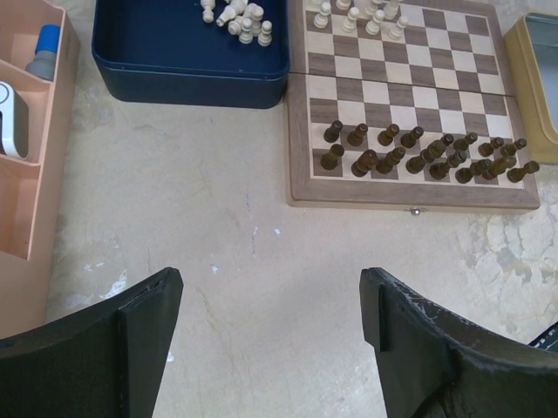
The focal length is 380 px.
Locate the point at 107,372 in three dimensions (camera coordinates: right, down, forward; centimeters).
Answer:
(-4.1, 3.9, 9.0)

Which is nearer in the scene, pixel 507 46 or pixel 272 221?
pixel 272 221

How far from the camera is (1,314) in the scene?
0.840ft

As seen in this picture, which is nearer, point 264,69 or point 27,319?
point 27,319

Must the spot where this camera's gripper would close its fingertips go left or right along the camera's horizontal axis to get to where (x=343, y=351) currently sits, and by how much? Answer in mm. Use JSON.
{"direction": "right", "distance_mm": 63}

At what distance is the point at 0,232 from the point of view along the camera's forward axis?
306 mm

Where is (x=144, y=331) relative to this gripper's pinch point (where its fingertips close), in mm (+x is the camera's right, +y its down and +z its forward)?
(-38, 9, -38)

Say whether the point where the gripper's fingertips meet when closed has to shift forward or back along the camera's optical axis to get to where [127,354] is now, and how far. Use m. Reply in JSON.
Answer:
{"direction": "back", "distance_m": 0.048}

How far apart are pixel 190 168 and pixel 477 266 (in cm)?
32.6

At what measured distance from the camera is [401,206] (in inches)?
15.43

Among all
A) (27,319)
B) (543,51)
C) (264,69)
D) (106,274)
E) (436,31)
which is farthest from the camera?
(543,51)

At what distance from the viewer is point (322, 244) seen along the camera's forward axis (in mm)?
381

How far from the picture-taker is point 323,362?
1.140 ft

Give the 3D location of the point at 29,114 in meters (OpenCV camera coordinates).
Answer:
(-0.224, -0.085, 0.344)

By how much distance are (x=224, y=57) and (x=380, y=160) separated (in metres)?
0.209

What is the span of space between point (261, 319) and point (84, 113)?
0.878 feet

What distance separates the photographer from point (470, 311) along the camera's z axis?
386 millimetres

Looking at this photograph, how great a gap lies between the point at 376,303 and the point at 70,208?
12.56 inches

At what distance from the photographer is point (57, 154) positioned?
0.345m

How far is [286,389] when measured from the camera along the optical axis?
1.101 ft

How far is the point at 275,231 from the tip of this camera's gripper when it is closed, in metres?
0.229

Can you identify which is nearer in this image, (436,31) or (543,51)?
(436,31)

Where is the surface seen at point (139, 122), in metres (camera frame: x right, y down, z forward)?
(-0.141, -0.088, 0.388)

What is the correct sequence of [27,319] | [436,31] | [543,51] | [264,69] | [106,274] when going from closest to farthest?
[27,319]
[106,274]
[264,69]
[436,31]
[543,51]

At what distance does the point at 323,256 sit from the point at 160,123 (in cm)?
21.6

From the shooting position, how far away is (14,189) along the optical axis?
32.7 centimetres

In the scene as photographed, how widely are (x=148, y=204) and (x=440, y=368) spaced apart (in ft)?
1.090
